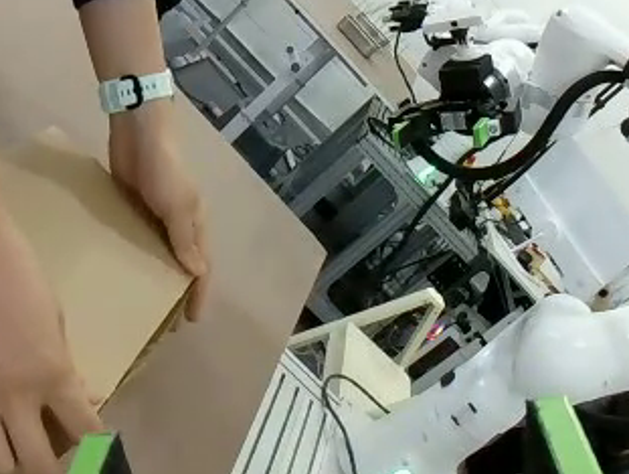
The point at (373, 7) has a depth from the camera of 4023 millimetres.
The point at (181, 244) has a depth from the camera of 597 millimetres.
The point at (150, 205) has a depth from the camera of 596 millimetres.
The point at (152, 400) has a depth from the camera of 609 millimetres.
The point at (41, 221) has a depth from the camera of 500 millimetres.
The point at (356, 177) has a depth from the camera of 2900 millimetres.
